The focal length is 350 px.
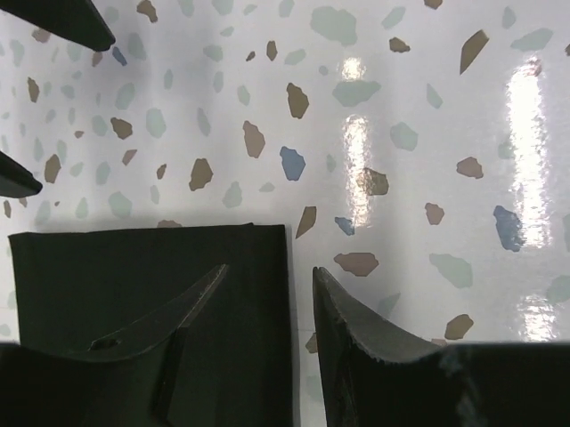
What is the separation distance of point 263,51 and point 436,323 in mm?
161

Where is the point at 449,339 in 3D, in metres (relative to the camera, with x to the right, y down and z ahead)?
(0.070, 0.055, 0.153)

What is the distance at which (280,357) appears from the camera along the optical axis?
7.09 inches

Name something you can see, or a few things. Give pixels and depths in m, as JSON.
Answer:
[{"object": "black shirt", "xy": [134, 285], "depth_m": 0.216}]

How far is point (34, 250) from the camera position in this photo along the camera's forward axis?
0.810 feet

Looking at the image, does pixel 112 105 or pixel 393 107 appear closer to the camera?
pixel 393 107

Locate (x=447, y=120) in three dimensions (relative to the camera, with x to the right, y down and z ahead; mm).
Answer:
(69, -42, 152)

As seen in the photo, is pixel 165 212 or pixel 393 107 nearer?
pixel 393 107

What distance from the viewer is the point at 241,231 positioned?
188mm

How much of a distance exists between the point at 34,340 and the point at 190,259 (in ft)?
0.502

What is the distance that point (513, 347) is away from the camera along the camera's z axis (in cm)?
3.4

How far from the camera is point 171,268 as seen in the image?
205mm

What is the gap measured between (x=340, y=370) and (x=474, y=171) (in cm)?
11.4

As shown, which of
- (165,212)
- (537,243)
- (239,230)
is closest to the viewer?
(537,243)

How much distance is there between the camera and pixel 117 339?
74 millimetres

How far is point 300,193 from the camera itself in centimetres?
17.8

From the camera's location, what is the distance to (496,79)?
145 millimetres

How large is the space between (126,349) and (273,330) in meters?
0.121
